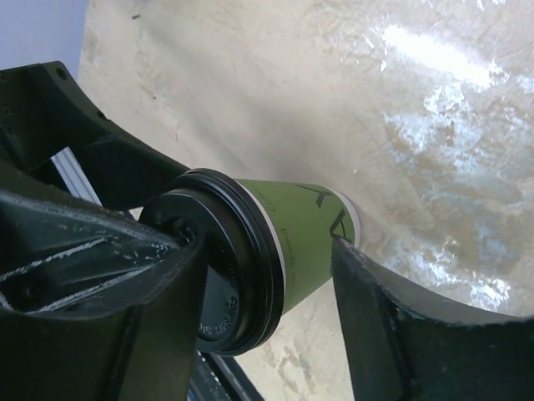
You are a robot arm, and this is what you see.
<question>I'm aiming for the cup at (313, 225): left or right from here?</question>
<answer>right</answer>
<question>If I'm looking through this camera, how far away is the cup at (313, 225) in mm?</question>
<answer>177 mm</answer>
